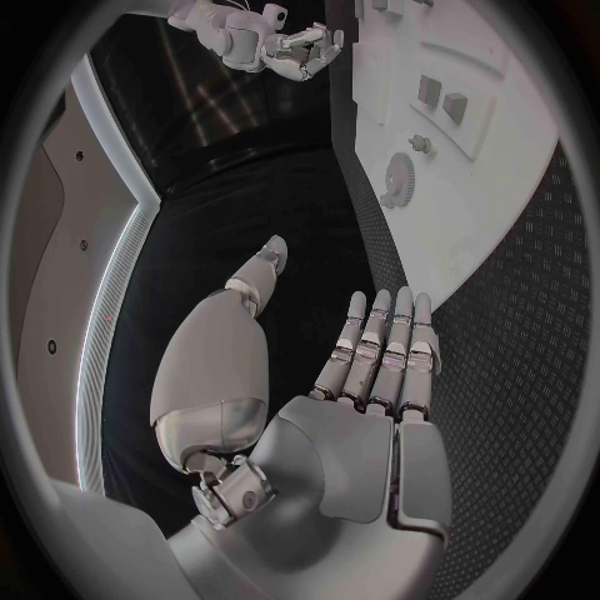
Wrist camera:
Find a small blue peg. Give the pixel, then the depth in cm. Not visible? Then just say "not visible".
not visible
Check whether the distance from the camera to the spot at x=299, y=339 is below 100 centimetres.
yes
Locate a gear with one point. Not visible? Then just say "not visible".
x=399, y=179
